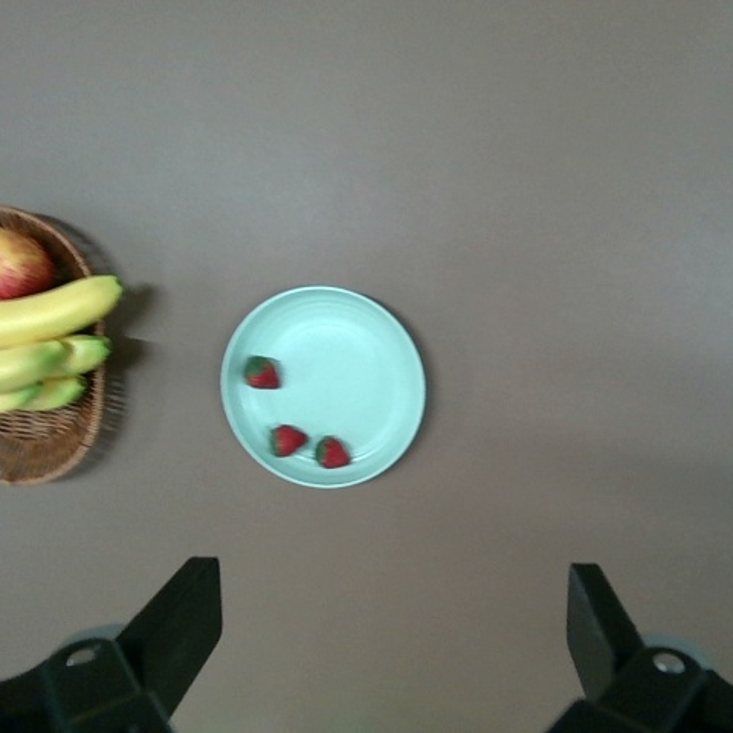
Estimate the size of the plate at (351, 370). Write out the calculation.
Actual span ≈ 19.9 cm
Edges: (222, 387), (425, 387)
Span in the image = 425 - 222 = 203 px
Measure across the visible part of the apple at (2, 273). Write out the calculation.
Actual span ≈ 6.3 cm
Edges: (2, 228), (2, 298)
Span in the image = 298 - 228 = 70 px
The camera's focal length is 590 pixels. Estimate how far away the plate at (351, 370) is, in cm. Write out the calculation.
Depth = focal length · actual span / span in the image = 590 · 19.9 / 203 = 57.8 cm
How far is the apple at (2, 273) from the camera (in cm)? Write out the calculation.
Depth = focal length · actual span / span in the image = 590 · 6.3 / 70 = 53.1 cm
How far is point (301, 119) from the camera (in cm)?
55.5
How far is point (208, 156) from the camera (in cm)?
56.7
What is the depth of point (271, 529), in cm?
62.8
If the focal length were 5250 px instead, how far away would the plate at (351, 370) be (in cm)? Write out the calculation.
Depth = focal length · actual span / span in the image = 5250 · 19.9 / 203 = 514.7 cm
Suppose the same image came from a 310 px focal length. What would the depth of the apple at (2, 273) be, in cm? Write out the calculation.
Depth = focal length · actual span / span in the image = 310 · 6.3 / 70 = 27.9 cm
